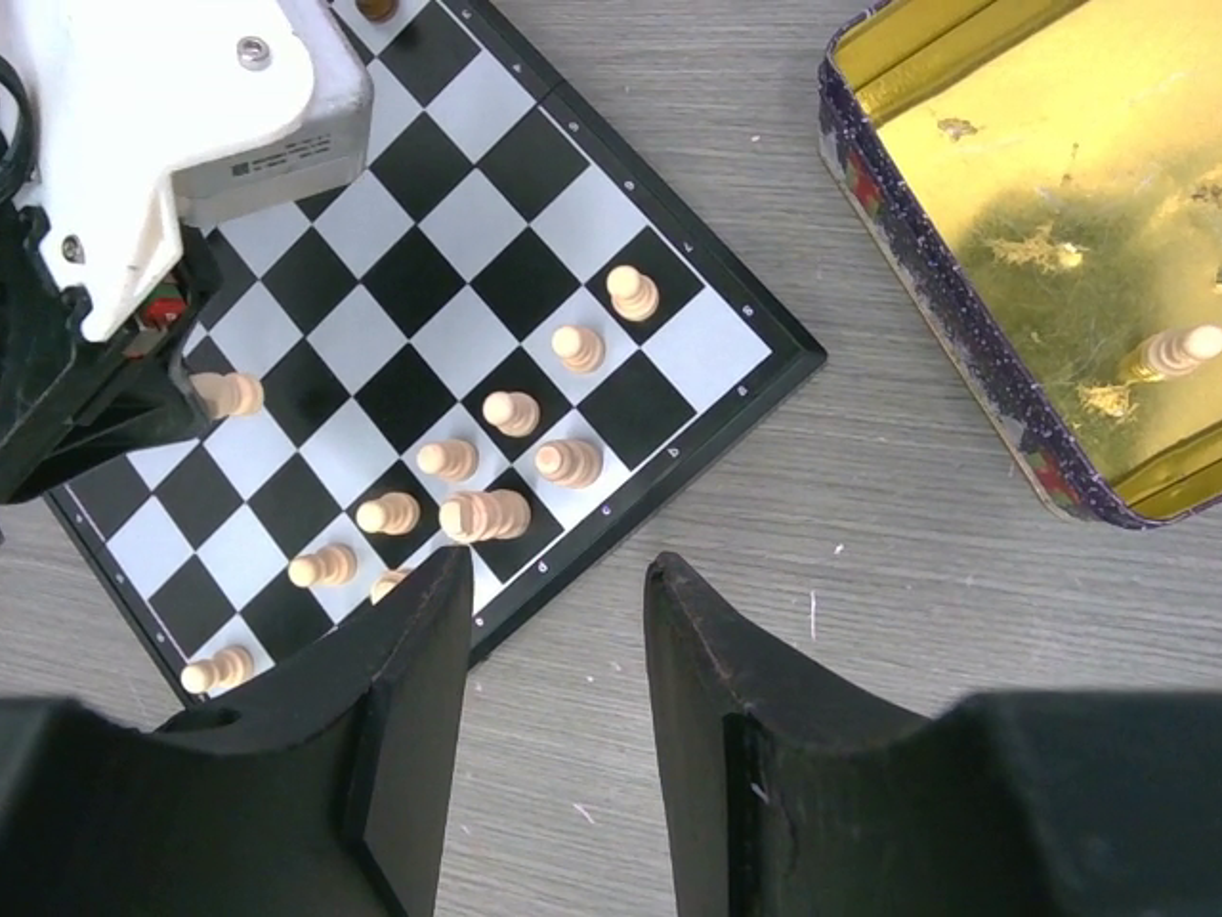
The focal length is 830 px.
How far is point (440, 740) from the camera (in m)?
0.112
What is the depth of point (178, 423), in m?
0.268
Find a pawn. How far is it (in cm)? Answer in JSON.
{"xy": [390, 514], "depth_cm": 29.3}
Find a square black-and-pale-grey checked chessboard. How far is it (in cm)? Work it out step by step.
Pixel: (413, 277)
Edges: (127, 616), (621, 143)
Size in pixels = √((621 − 127)² + (616 − 143)²) = 684 px
Real size ≈ 27.6 cm
Distance from the camera = focal length × real size / size in pixels = 830 × 27.6 / 684 = 33.5 cm
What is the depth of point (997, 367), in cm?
24.2
